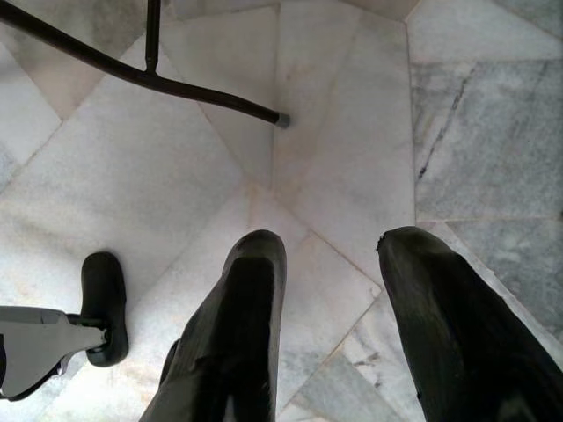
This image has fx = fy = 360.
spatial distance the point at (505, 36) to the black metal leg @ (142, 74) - 62.4 centimetres
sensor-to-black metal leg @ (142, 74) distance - 44.0 centimetres
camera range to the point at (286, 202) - 63.2 centimetres
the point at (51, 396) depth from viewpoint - 64.8 centimetres
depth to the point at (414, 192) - 63.4 centimetres
